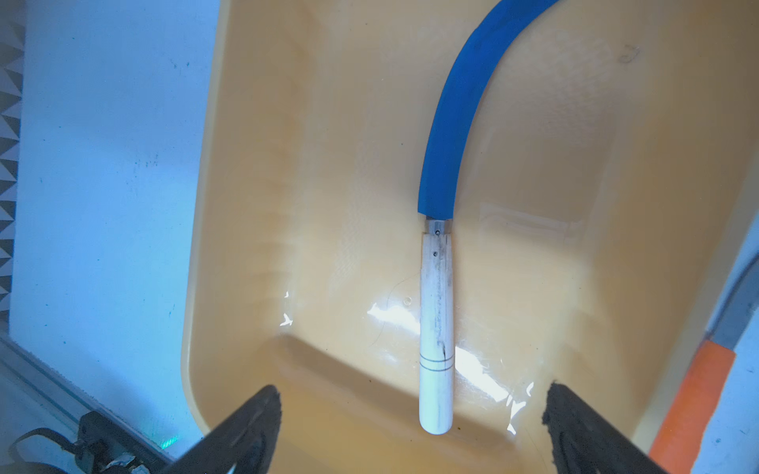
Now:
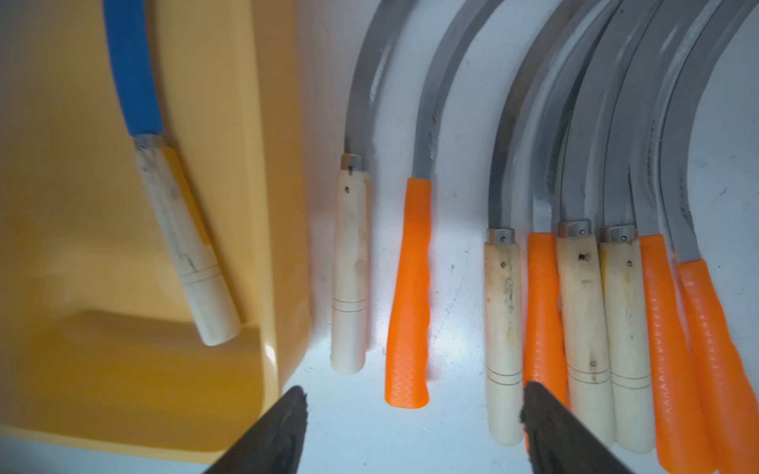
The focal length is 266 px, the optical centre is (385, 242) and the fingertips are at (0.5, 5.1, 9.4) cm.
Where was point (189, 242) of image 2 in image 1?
[447, 331]
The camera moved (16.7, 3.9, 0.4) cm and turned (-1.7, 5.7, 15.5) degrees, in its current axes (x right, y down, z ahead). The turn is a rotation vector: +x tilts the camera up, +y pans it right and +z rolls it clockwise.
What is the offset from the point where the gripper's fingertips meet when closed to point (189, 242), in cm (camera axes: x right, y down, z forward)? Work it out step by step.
Match in image 1: (447, 331)
Lens distortion: small
Without the rotation = (447, 331) rotated by (1.7, -5.7, -15.5) degrees = (439, 305)
Shift in x = 439 - 189 = 250 px
Pixels from centre = 439 - 385 = 54 px
Depth = (focal length · move right - pixels from centre · move ahead) / shift = (266 · 16.7 - 54 · 0.4) / 250 = (4442.2 - 21.6) / 250 = 4420.6 / 250 = 17.7 cm
Right of the camera = (x - centre x) · depth / focal length = (189 - 385) · 17.7 / 266 = -13.0 cm
Down from the camera = (y - centre y) · depth / focal length = (242 - 242) · 17.7 / 266 = 0.0 cm
From the fingertips = (right, down, depth) - fingertips = (-13.0, 0.0, 17.7) - (0.5, 5.1, 9.4) = (-13.5, -5.1, 8.3) cm
Would closing now pinch that exact spot? no
